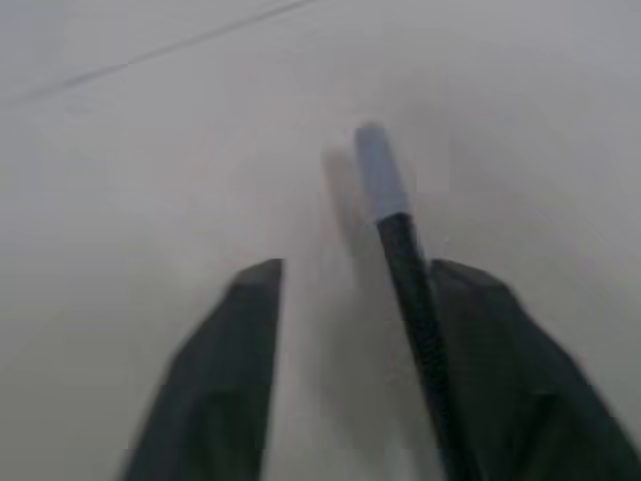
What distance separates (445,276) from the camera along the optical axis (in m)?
0.09

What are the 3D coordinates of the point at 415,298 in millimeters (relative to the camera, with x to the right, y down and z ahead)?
(23, 14, 97)

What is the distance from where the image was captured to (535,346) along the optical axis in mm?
66

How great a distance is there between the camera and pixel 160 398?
62 millimetres

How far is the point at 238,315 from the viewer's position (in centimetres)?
7.2

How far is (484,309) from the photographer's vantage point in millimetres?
72

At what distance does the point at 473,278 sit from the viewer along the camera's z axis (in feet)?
0.27

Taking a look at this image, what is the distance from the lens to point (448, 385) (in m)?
0.09

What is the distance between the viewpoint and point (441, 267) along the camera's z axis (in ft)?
0.30

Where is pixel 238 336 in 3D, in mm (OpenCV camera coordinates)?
(-14, 16, 68)

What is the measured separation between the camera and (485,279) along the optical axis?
0.264 ft
